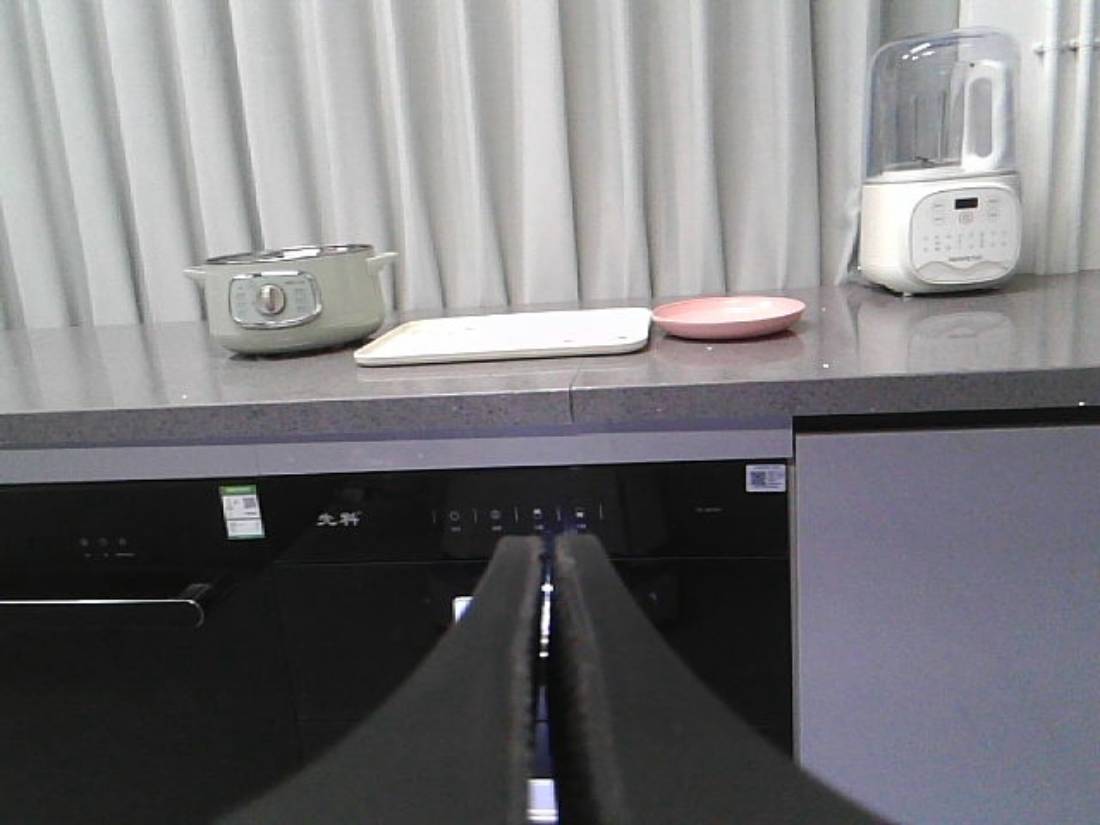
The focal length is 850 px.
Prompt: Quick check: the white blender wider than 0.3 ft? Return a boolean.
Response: True

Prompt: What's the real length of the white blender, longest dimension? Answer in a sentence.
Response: The overall length of the white blender works out to 1.2 ft.

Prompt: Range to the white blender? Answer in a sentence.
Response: The distance from the camera to the white blender is 4.2 ft.

